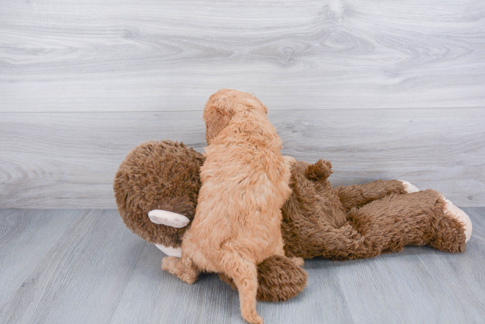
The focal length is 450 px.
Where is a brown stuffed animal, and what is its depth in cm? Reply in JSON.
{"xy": [301, 214], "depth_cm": 73.8}
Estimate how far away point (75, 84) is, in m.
0.872
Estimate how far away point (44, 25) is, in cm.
84.9
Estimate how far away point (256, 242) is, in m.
0.654
